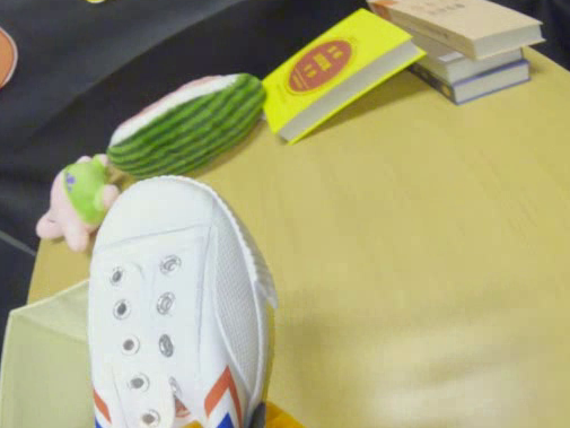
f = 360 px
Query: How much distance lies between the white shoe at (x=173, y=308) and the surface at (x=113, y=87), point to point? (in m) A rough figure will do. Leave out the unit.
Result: 0.73
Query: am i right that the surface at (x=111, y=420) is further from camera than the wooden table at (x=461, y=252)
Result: No.
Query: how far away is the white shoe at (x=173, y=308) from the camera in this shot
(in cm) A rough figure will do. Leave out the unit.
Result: 13
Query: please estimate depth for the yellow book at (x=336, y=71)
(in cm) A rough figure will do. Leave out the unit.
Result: 49
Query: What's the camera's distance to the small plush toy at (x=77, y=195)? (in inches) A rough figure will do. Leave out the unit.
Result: 23
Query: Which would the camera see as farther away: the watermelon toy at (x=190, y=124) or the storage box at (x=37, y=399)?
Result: watermelon toy
